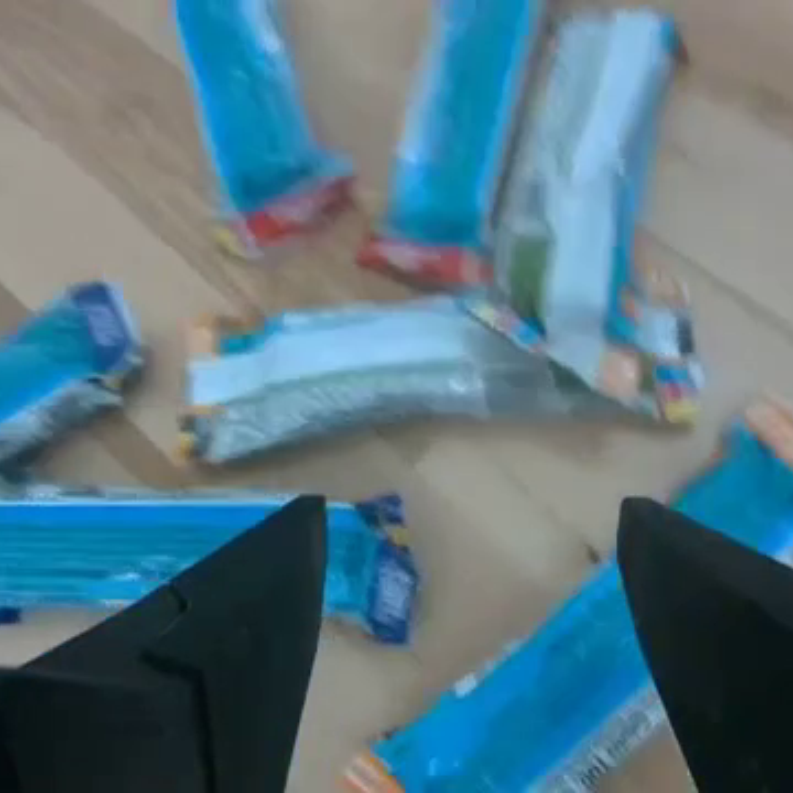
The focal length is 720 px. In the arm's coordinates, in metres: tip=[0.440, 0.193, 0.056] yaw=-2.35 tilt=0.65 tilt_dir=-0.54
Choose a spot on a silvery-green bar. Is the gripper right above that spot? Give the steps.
Silvery-green bar: at (364, 377)
Going straight down, the gripper lands at: (501, 551)
Offset right in the picture ≈ -0.032 m
Offset up in the picture ≈ 0.041 m
Picture right, in the arm's axes = (cos(yaw), sin(yaw)) = (cos(-2.35), sin(-2.35)) = (-0.703, -0.711)
Picture up, in the arm's axes = (-sin(yaw), cos(yaw)) = (0.711, -0.703)
Move = offset right × picture right + offset up × picture up = -0.032 × (-0.703, -0.711) + 0.041 × (0.711, -0.703) = (0.052, -0.006) m
New position = tip + move = (0.440, 0.193) + (0.052, -0.006) = (0.492, 0.187) m
Distance to move = √(0.052² + (-0.006)²) = 0.052 m
Lined up (within 0.02 m)? 0.052 ≥ 0.02, so no
